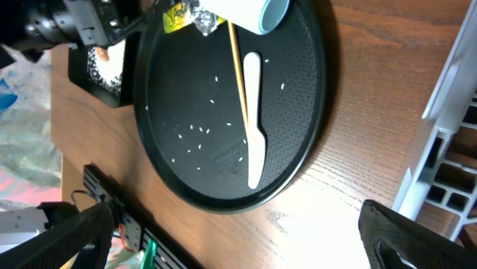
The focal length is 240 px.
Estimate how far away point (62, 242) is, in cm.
6.7
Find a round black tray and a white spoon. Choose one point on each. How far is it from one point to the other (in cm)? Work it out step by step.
Round black tray: at (186, 101), depth: about 39.1 cm
White spoon: at (252, 63), depth: about 30.4 cm
Gap in the image plane: about 10.7 cm
Depth gap = 39.1 - 30.4 = 8.7 cm
Total distance = sqrt(gap in the image plane^2 + depth gap^2) = sqrt(10.7^2 + 8.7^2) = 13.8 cm
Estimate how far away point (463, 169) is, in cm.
18.7
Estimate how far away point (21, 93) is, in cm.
77.6
